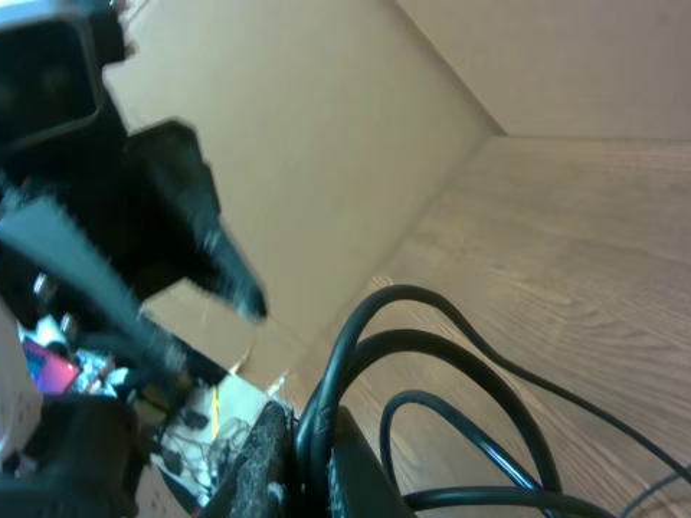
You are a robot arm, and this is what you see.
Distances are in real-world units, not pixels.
How much distance lies between point [351, 206] and point [156, 66], point to point? A rough figure will do. -> My estimate is 0.46m.
How much distance lies between point [190, 389] and point [621, 274], point to point? A rough figure will do. -> My estimate is 3.53m.
How much distance lies between point [249, 248] and point [36, 308], point to point? A rough figure will do. -> My estimate is 0.76m.
